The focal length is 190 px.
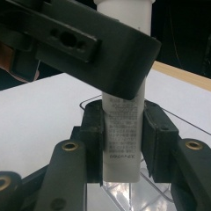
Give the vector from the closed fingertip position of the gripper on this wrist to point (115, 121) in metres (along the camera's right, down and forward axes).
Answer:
(-0.004, 0.001, -0.025)

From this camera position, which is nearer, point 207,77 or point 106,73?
point 106,73

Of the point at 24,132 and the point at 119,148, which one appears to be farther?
the point at 24,132

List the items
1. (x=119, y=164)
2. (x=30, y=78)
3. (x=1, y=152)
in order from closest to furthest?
(x=119, y=164) → (x=30, y=78) → (x=1, y=152)

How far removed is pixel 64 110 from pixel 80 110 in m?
0.03

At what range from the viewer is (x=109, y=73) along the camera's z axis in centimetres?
6.1

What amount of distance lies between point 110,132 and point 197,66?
173.7 centimetres

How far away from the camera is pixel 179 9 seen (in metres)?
1.51

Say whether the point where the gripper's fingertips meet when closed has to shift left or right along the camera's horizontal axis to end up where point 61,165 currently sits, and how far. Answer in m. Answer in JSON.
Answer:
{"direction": "left", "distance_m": 0.021}

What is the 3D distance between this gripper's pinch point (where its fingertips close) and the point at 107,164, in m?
0.03

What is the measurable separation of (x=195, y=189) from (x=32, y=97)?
0.44 m

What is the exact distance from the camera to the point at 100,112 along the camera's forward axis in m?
0.09

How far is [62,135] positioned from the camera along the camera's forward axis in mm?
322

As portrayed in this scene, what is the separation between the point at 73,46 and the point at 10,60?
0.10m

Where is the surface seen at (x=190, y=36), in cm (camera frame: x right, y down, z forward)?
(69.0, -56.2, 155.1)

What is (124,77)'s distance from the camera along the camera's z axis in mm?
61

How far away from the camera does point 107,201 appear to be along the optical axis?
217 millimetres

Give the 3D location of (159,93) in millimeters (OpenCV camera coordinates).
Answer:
(117, -26, 416)

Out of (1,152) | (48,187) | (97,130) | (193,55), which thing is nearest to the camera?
(48,187)

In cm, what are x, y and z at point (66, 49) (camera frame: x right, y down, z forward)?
(-1.2, -1.8, 6.1)

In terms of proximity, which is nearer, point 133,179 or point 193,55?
point 133,179

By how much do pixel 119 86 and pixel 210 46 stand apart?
1.80 meters

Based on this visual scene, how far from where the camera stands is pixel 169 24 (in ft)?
5.15

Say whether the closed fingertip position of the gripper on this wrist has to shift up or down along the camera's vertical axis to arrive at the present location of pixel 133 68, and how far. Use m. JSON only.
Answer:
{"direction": "up", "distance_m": 0.018}

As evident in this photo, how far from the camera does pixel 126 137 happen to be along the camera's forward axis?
0.09m

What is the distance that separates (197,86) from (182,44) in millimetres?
1273

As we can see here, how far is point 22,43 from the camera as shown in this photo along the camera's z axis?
0.211 feet
